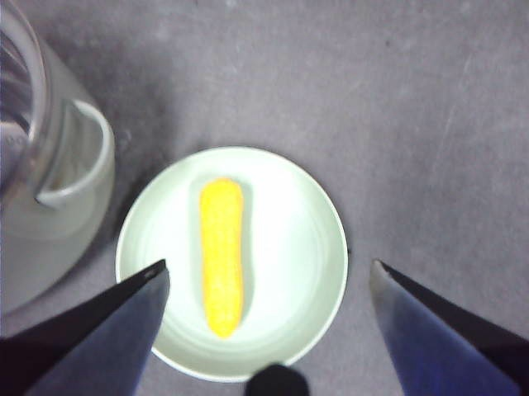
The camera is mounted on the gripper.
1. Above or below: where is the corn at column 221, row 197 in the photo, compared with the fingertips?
Above
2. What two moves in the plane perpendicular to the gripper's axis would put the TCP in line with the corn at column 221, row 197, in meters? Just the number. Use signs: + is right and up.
(-0.043, -0.046)
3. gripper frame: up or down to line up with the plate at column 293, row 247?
down
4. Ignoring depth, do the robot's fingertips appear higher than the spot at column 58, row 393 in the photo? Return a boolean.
True
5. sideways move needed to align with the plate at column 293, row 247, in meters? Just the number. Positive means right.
0.021
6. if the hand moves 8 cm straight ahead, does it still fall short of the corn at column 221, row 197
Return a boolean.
True
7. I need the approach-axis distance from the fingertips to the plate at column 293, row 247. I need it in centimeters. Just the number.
19.5
